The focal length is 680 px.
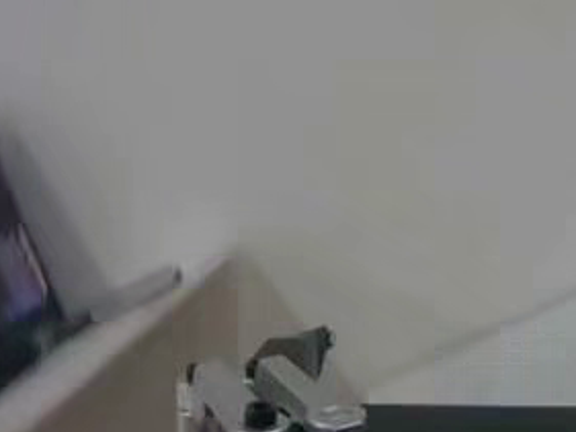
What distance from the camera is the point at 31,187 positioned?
801 millimetres

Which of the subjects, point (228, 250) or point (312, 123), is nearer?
point (312, 123)

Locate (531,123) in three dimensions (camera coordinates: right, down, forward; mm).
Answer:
(230, -87, 606)

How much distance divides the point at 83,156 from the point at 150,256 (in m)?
0.127

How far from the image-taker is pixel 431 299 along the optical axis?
2.245ft

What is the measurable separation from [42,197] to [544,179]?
53.5cm

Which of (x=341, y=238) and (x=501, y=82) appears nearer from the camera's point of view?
(x=501, y=82)

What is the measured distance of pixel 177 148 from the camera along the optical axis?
73.3 centimetres

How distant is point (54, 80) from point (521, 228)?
0.505 m

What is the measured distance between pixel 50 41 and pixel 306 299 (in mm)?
374

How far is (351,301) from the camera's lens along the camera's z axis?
2.343 feet

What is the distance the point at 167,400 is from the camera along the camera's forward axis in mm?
812

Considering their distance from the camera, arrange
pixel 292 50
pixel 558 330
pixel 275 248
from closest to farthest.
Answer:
pixel 558 330 < pixel 292 50 < pixel 275 248

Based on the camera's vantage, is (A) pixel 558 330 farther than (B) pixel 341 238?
No

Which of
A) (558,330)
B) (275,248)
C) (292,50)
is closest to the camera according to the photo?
(558,330)

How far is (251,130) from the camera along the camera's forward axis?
0.702 meters

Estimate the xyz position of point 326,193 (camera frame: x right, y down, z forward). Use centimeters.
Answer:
(4.1, -2.3, 69.2)

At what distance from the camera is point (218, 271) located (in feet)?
2.478

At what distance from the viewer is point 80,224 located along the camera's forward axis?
0.793m

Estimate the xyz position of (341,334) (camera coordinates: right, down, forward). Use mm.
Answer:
(59, 125, 727)

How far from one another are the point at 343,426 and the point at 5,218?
697mm

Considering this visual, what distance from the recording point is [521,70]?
1.957 ft

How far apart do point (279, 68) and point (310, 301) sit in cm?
24.4
